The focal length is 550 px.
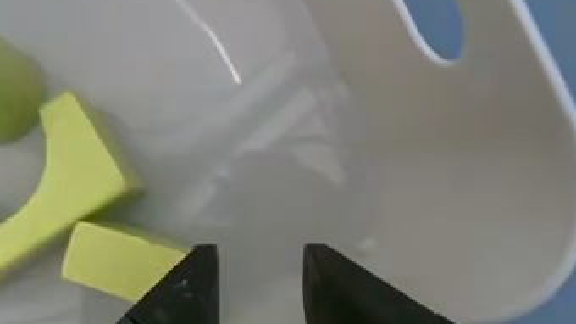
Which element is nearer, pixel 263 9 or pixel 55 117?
pixel 55 117

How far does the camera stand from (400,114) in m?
0.149

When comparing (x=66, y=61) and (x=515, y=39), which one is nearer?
(x=515, y=39)

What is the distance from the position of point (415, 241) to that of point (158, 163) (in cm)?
7.8

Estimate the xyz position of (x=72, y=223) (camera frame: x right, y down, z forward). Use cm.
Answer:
(-5.6, 1.6, 13.6)

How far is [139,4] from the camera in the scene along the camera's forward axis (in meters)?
0.167

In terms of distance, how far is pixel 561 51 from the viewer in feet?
0.588

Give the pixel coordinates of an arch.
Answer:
(9, 216)

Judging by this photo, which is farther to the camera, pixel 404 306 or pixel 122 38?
pixel 122 38

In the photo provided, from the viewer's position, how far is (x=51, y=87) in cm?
16.3

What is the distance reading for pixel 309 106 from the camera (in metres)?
0.169

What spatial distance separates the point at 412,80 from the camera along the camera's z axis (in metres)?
0.136

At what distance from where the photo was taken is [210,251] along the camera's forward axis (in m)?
0.099

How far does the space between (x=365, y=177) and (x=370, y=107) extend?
21 mm

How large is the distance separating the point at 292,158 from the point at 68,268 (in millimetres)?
72

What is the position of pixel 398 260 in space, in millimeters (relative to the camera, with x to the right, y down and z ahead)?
(31, 28, 163)

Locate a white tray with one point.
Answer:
[509, 122]

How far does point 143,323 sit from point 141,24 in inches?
4.69

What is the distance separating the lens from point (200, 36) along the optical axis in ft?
0.549
